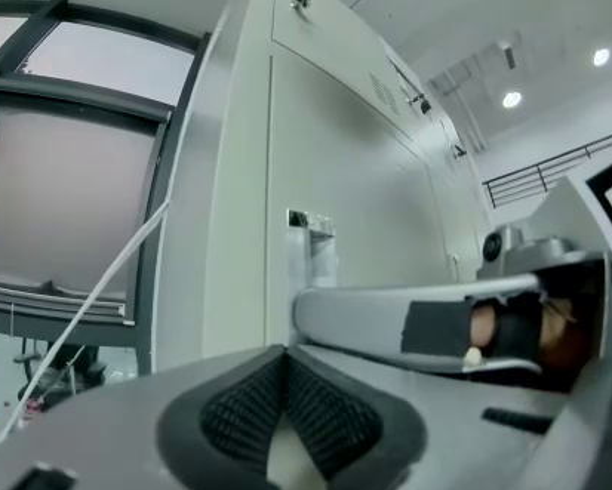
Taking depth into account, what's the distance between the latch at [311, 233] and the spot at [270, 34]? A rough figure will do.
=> 20 centimetres.
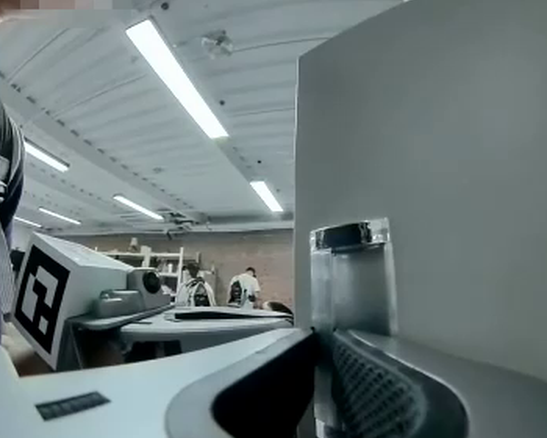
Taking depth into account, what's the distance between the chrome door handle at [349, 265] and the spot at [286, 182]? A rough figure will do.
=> 377 centimetres.
